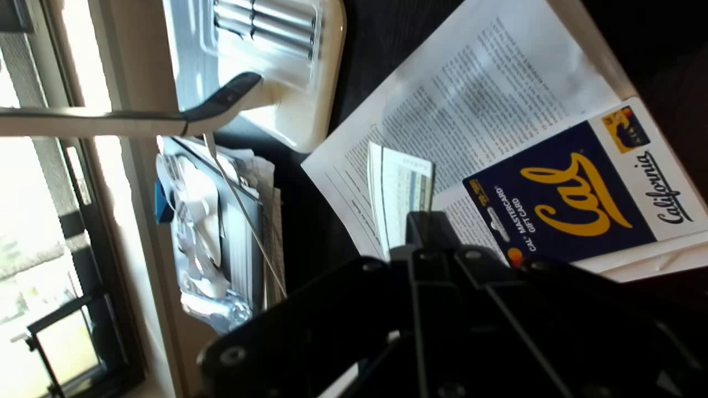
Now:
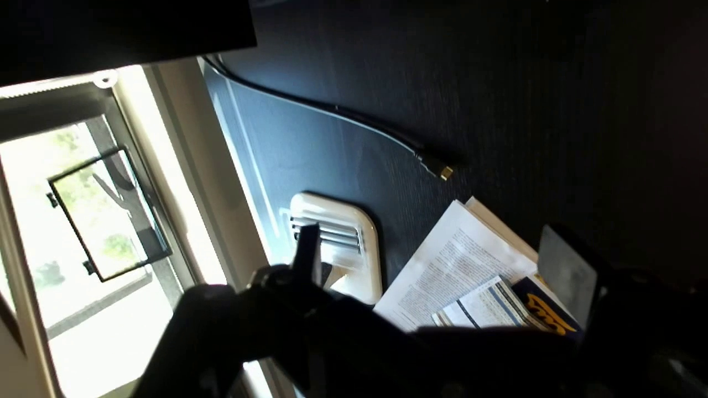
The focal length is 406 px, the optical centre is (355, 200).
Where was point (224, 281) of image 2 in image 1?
[107, 95]
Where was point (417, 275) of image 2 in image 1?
[391, 108]
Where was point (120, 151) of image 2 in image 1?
out of view
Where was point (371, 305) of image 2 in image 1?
[304, 154]
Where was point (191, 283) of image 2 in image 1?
[61, 90]
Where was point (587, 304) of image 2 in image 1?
on the gripper
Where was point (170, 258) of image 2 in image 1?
[29, 39]
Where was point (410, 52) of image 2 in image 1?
out of view
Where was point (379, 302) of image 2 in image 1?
[317, 150]
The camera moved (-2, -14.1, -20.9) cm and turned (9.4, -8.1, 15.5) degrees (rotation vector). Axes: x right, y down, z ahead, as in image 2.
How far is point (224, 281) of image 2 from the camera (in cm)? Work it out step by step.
Same point in image 1: (107, 95)
Lens distortion: small
Corrected for the turn = (107, 95) rotated by (-9.4, 8.1, -15.5) degrees = (174, 224)
Shift in y = 224 − 281 = -57 px
Pixels from centre = 224 − 200 = 24 px
Depth = (focal length × move down − pixels from centre × move ahead) / shift = (406 × (-14.1) − 24 × (-20.9)) / (-57) = (-5724.6 − (-501.6)) / (-57) = -5223 / (-57) = 91.6 cm
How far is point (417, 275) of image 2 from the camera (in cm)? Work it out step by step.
Same point in image 1: (391, 108)
Lens distortion: small
Corrected for the turn = (391, 108) rotated by (-9.4, 8.1, -15.5) degrees = (431, 160)
Shift in y = 160 − 275 = -115 px
Pixels from centre = 160 − 200 = -40 px
Depth = (focal length × move down − pixels from centre × move ahead) / shift = (406 × (-14.1) − (-40) × (-20.9)) / (-115) = (-5724.6 − 836) / (-115) = -6560.6 / (-115) = 57.0 cm
